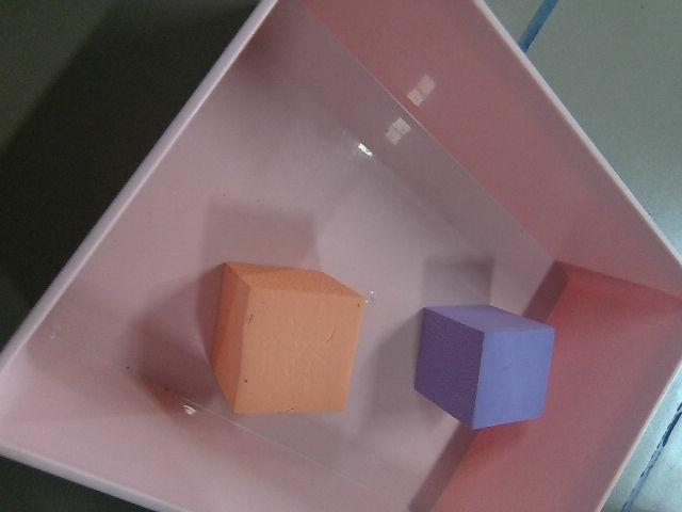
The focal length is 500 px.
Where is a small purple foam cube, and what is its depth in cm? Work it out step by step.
Position in the image: (484, 360)
Opposite edges: (417, 359), (548, 374)
Span in pixels = √((548 − 417)² + (374 − 359)²) = 132 px
Real span ≈ 8.4 cm
Distance = focal length × real span ÷ span in pixels = 500 × 8.4 ÷ 132 = 31.8 cm
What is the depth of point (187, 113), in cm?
16.2
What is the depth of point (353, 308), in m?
0.251
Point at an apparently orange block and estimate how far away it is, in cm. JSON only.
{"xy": [288, 331], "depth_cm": 23.9}
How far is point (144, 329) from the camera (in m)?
0.268
